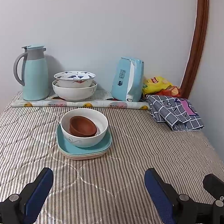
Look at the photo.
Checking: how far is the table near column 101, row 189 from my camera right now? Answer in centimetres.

Around 26.4 cm.

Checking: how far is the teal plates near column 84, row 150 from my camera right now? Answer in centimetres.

Around 33.3 cm.

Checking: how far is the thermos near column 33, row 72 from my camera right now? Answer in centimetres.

Around 47.4 cm.

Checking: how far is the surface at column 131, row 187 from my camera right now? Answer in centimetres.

Around 28.0 cm.

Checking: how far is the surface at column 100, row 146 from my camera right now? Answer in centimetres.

Around 34.0 cm.

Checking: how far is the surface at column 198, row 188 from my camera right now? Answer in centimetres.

Around 29.3 cm.

